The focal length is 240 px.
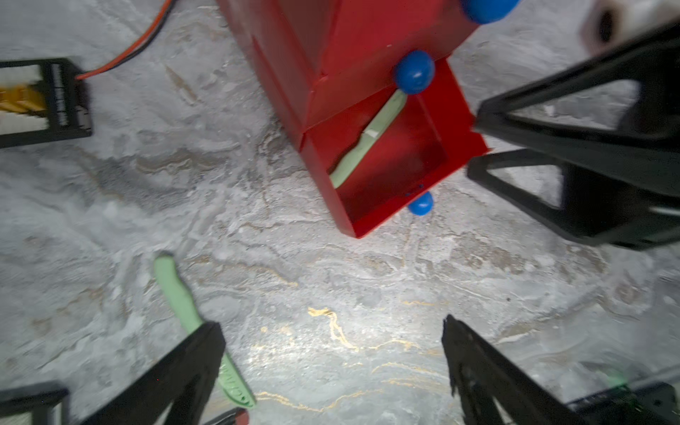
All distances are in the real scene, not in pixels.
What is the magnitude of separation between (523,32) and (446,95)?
0.237m

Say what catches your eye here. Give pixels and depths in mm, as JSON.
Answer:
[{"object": "open bottom drawer", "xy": [404, 158], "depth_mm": 308}]

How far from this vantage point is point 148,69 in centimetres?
25.6

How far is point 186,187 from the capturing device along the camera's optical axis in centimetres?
25.4

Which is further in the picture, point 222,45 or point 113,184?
point 222,45

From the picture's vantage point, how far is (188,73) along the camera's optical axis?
0.264m

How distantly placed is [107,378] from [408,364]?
1.015ft

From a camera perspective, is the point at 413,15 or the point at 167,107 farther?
the point at 167,107

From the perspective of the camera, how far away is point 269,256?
0.264 m

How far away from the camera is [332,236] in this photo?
28.1cm

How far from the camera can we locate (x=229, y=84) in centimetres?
27.3

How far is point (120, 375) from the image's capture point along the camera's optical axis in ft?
0.740

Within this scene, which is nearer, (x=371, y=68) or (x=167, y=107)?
(x=371, y=68)

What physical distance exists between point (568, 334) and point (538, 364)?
66 mm

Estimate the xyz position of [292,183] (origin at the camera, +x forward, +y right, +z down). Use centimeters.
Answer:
(27.7, -5.0, -2.0)

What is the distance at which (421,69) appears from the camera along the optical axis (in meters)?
0.181

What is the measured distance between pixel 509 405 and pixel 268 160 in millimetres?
262

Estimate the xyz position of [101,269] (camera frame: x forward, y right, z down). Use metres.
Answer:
(0.231, -0.228, 0.063)
